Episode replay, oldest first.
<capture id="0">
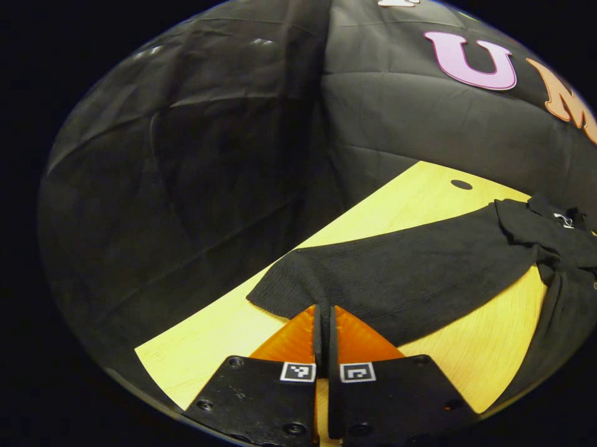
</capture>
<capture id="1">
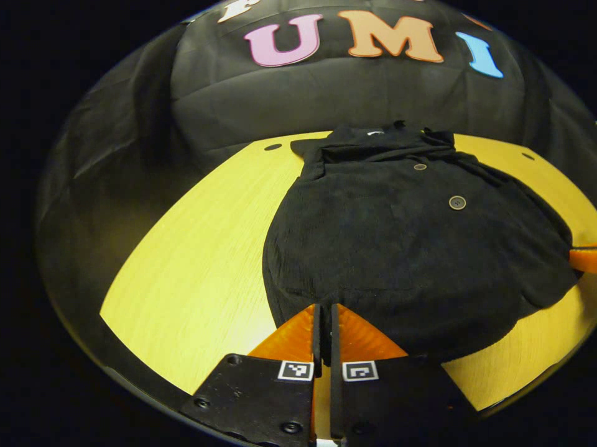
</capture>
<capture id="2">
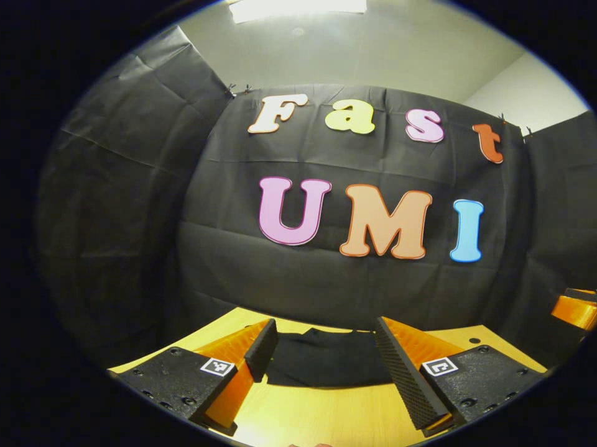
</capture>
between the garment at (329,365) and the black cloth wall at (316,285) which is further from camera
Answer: The black cloth wall, by depth.
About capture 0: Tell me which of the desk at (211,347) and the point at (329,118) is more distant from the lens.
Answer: The more distant is the point at (329,118).
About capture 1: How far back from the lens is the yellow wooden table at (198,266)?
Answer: 21.1 centimetres.
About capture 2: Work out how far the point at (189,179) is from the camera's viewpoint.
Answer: Its depth is about 92.7 centimetres.
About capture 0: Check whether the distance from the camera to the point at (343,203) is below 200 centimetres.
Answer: yes
